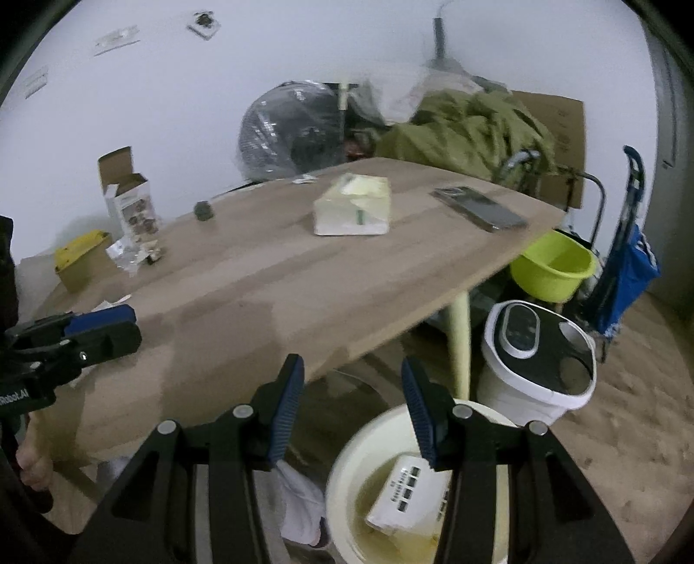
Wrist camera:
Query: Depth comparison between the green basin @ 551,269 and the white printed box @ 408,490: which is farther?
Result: the green basin
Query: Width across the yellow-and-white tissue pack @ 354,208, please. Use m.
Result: 0.100m
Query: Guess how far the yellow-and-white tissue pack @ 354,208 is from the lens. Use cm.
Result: 32.4cm
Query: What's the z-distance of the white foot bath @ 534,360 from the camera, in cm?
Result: 59.4cm
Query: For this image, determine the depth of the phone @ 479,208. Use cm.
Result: 36.6cm
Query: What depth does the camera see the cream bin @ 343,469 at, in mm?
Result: 234mm
